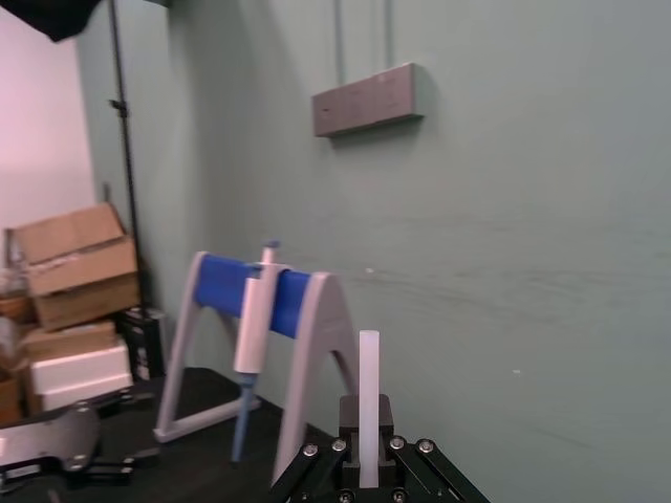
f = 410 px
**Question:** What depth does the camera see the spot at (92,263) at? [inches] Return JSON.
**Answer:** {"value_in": 63.6}

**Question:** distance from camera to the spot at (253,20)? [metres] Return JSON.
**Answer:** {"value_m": 1.051}

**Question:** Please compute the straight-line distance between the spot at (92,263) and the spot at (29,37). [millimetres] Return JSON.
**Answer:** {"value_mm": 1388}

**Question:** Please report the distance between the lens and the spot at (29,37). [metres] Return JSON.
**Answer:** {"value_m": 2.094}

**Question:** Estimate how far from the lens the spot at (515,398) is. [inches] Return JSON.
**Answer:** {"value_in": 26.5}

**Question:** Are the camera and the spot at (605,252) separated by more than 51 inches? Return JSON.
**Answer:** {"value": false}

